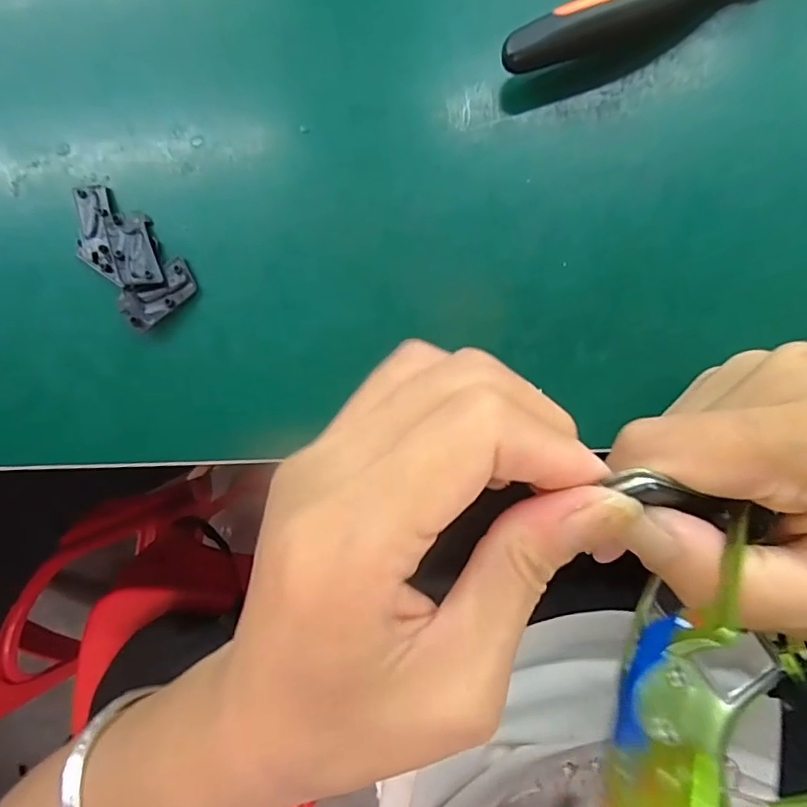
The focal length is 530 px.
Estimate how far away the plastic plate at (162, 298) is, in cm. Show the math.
Edge pixels: (124, 316), (193, 275)
Real size: about 3.4 cm
Size in pixels = sqrt((193 - 124)^2 + (316 - 275)^2) = 80 px
Depth = focal length * real size / size in pixels = 530 * 3.4 / 80 = 22.5 cm
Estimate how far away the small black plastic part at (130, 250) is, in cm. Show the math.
Edge pixels: (126, 215), (143, 286)
Real size: about 3.1 cm
Size in pixels = sqrt((143 - 126)^2 + (286 - 215)^2) = 73 px
Depth = focal length * real size / size in pixels = 530 * 3.1 / 73 = 22.5 cm
